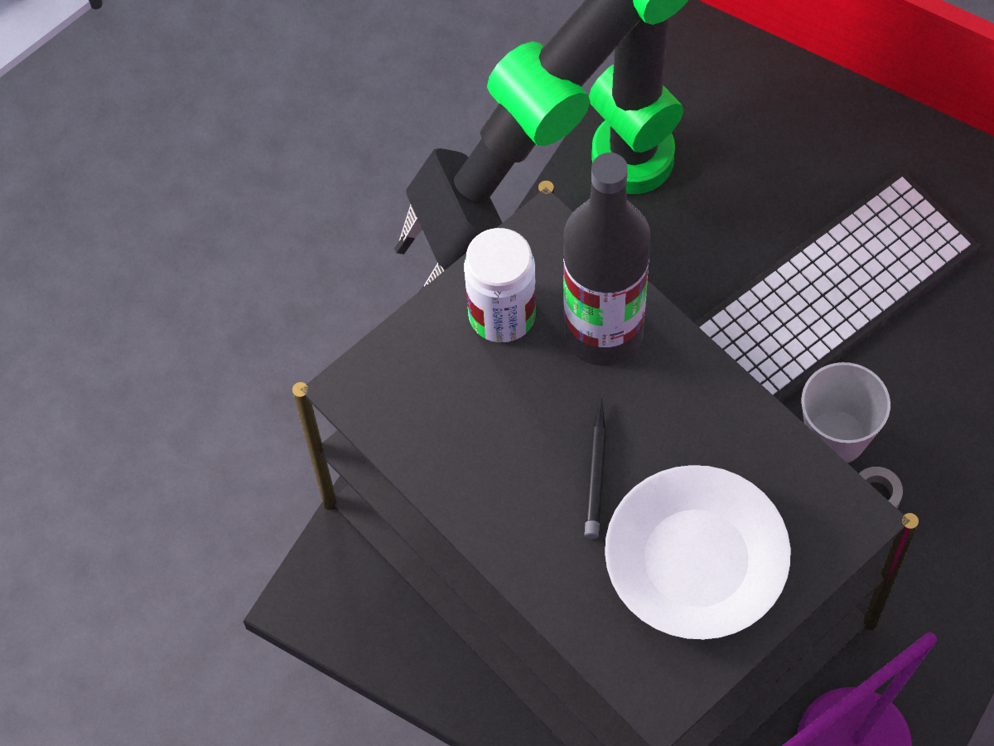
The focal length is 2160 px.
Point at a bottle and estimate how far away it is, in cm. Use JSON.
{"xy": [605, 268], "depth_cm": 187.4}
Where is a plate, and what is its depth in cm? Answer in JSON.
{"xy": [697, 552], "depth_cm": 195.9}
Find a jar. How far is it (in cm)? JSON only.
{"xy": [500, 285], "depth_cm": 195.4}
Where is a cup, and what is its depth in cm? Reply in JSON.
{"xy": [845, 407], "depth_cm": 232.2}
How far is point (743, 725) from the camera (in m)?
2.182
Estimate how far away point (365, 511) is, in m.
2.292
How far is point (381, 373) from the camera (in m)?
2.049
